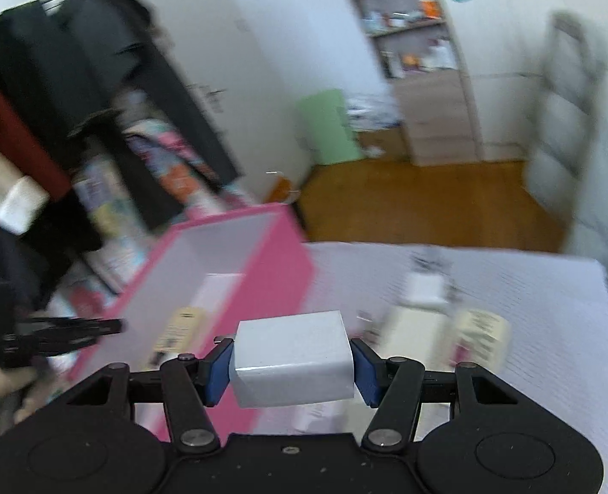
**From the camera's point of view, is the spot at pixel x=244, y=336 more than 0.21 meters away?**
No

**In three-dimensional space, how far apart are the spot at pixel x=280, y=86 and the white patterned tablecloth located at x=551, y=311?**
2.49 meters

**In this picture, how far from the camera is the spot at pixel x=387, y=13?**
1.53 meters

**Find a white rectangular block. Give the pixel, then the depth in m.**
x=293, y=358, 0.12 meters

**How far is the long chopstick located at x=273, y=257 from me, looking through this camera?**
I can't find the long chopstick in this picture.

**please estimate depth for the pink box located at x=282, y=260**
0.35 meters

